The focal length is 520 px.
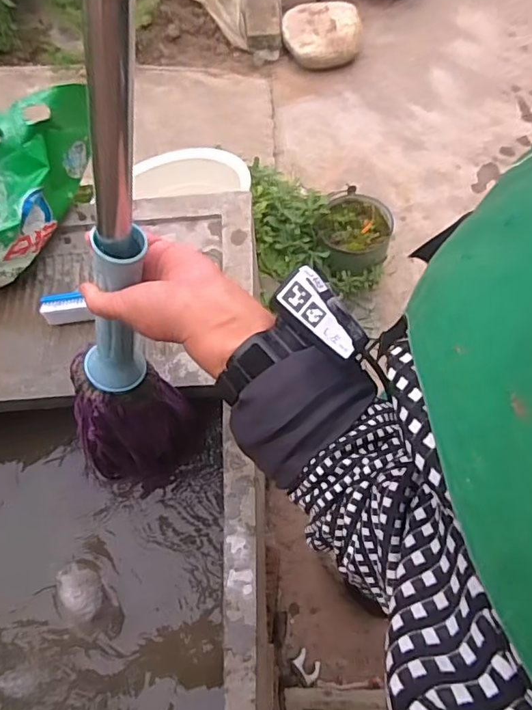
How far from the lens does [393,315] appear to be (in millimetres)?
1575

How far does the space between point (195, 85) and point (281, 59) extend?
0.33 m

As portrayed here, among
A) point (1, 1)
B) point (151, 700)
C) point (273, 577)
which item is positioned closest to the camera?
point (151, 700)

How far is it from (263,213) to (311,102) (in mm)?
704

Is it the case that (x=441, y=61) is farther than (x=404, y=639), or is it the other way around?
(x=441, y=61)

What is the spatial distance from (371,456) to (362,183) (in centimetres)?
162.1

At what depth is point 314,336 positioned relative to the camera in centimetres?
35.4

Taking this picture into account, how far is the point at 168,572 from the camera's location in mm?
687

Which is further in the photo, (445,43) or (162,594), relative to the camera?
(445,43)

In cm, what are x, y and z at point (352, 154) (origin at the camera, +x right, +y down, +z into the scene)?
(27.8, -62.4, 186.2)

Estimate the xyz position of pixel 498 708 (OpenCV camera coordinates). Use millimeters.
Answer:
(56, 87, 115)

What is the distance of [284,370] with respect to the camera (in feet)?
1.12

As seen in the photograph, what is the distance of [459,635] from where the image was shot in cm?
13.5

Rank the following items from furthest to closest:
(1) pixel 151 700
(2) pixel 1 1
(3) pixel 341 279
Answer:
1. (2) pixel 1 1
2. (3) pixel 341 279
3. (1) pixel 151 700

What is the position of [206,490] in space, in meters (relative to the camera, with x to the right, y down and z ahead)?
(-0.092, 0.215, 0.752)

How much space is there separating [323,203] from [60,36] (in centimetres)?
140.2

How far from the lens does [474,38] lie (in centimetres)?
218.3

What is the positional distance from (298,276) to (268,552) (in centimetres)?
95.4

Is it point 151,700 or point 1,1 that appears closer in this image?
point 151,700

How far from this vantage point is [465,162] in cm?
188.1

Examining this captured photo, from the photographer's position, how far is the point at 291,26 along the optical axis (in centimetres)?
199.4

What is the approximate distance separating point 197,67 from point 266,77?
243 mm

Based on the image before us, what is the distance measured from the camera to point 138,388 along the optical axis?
534 mm
